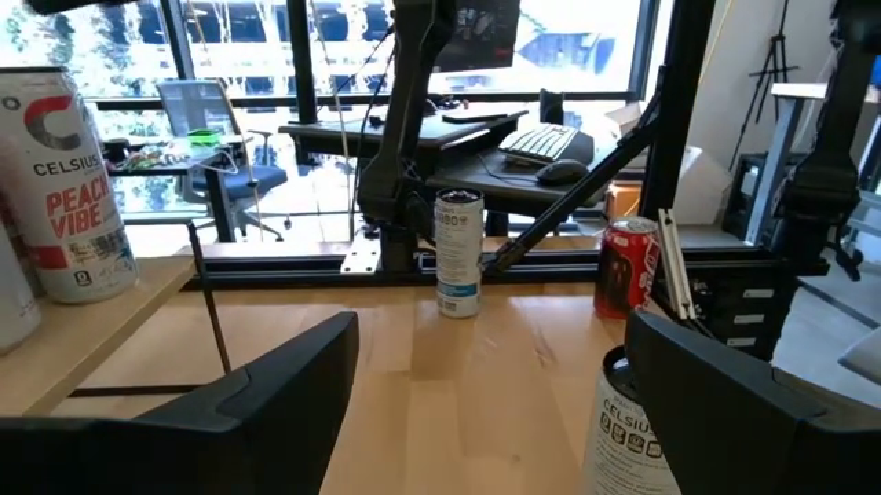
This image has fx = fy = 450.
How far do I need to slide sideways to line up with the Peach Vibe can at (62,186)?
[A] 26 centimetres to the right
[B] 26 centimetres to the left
B
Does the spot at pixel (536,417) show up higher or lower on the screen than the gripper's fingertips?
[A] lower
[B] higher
A
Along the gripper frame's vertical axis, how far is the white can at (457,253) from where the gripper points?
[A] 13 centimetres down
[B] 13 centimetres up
A
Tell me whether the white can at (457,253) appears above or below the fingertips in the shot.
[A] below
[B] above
B
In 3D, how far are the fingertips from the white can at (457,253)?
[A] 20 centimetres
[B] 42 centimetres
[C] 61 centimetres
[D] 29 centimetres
B
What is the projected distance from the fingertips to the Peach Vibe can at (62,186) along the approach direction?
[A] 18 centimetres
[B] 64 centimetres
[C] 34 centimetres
A
